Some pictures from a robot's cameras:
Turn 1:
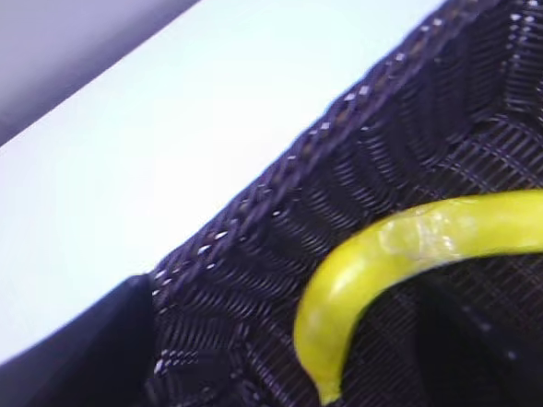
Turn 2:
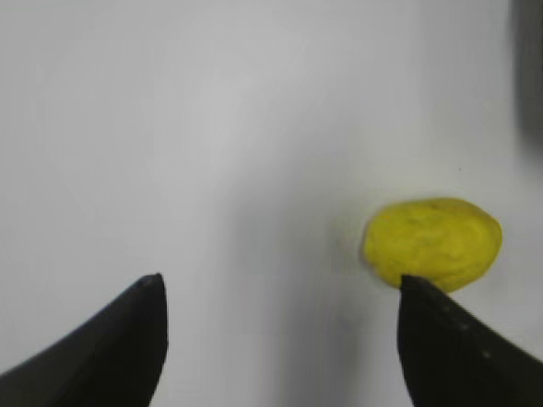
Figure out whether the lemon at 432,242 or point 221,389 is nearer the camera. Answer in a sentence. The lemon at 432,242 is in front.
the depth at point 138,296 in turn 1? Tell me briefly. Around 10.8 cm.
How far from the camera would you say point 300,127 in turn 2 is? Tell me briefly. About 32.6 cm.
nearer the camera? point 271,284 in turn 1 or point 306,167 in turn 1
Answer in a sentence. Point 306,167 in turn 1 is closest.
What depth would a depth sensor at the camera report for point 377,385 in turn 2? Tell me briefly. Somewhere near 34.7 cm.
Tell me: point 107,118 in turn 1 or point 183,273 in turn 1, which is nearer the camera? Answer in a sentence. Point 183,273 in turn 1 is nearer the lens.
